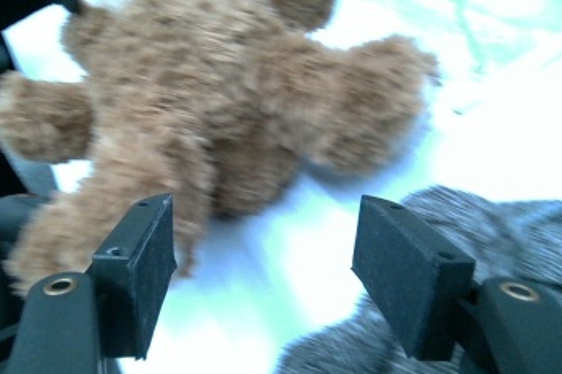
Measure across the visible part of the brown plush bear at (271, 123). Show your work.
Actual size ≈ 23.3 cm
Edge pixels: (16, 152), (424, 107)
Size in pixels = √((424 − 16)² + (152 − 107)²) = 410 px
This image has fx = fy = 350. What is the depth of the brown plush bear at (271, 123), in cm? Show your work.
Depth = focal length × actual size / size in pixels = 350 × 23.3 / 410 = 19.9 cm
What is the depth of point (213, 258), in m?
0.22
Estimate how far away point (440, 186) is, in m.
0.20
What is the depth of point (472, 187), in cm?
20.8
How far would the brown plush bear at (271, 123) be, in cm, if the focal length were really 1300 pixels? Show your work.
Depth = focal length × actual size / size in pixels = 1300 × 23.3 / 410 = 73.9 cm
